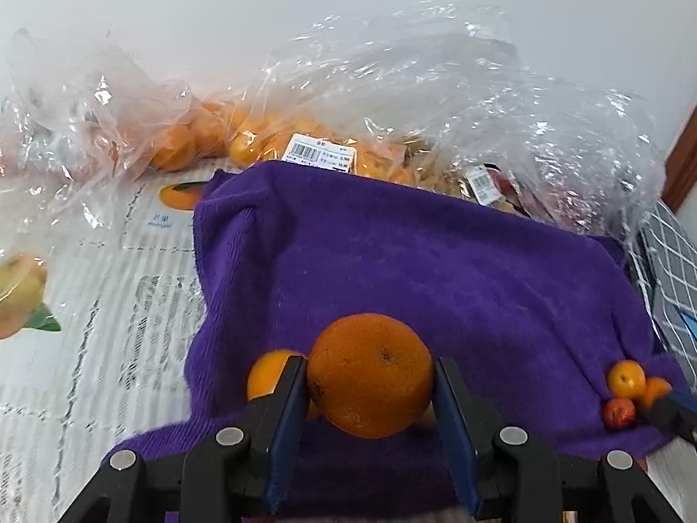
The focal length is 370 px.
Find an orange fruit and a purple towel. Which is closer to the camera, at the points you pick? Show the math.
Orange fruit: at (368, 369), depth ≈ 10.7 cm
Purple towel: at (533, 309), depth ≈ 26.3 cm
Comparison: 10.7 < 26.3
Closer to the camera: orange fruit
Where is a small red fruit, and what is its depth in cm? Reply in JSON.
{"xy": [620, 409], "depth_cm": 18.9}
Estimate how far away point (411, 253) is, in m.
0.272
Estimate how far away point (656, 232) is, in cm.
37.2
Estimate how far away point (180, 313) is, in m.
0.180
